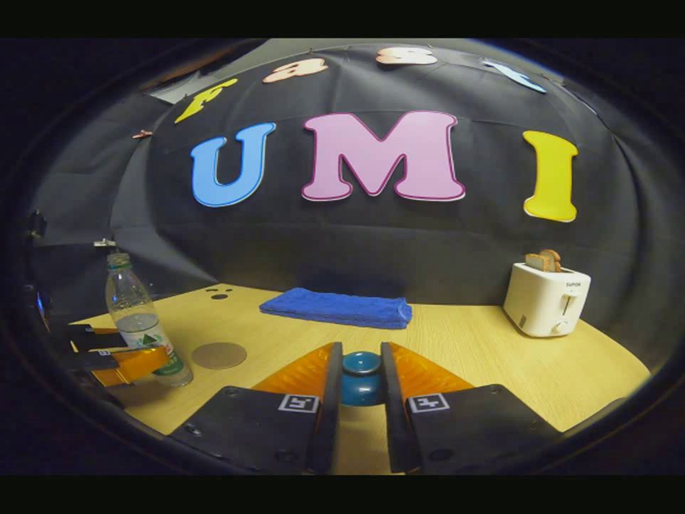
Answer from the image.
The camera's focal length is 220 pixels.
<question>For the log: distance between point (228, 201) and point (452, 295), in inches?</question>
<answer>About 27.6 inches</answer>
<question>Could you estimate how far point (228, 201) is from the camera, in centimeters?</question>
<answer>About 56.2 centimeters</answer>
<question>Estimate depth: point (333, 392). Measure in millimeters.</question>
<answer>About 75 millimeters</answer>
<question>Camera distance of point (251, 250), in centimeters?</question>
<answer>About 60.7 centimeters</answer>
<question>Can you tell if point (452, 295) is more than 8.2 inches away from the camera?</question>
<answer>Yes</answer>
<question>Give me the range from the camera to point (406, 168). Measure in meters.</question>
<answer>About 0.424 meters</answer>
